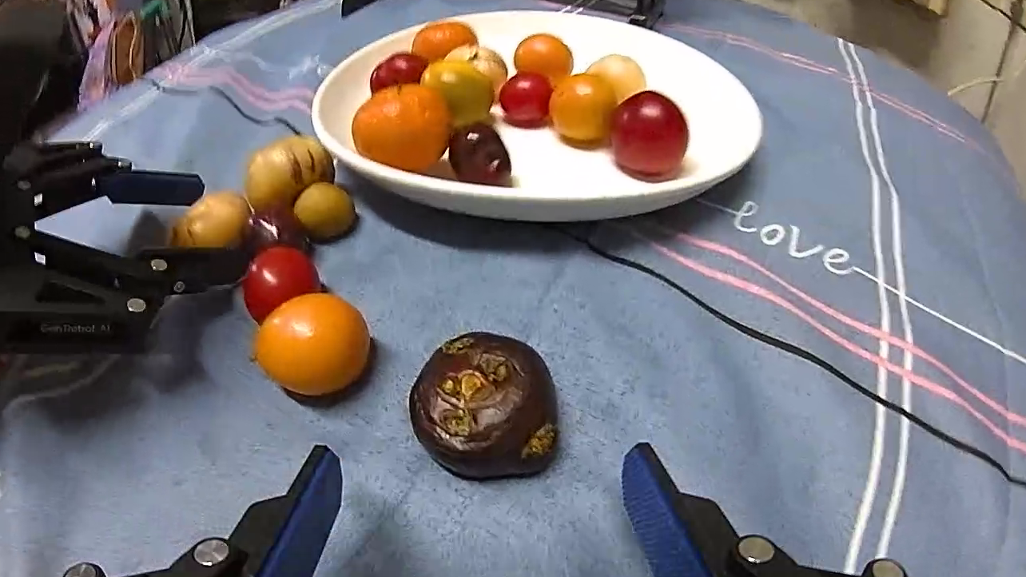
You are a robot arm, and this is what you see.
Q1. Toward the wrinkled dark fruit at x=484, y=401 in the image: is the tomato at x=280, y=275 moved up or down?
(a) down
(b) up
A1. (a) down

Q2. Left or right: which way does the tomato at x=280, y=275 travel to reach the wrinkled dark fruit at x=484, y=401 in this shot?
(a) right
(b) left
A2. (a) right

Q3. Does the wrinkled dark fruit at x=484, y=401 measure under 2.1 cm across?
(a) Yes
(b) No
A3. (b) No

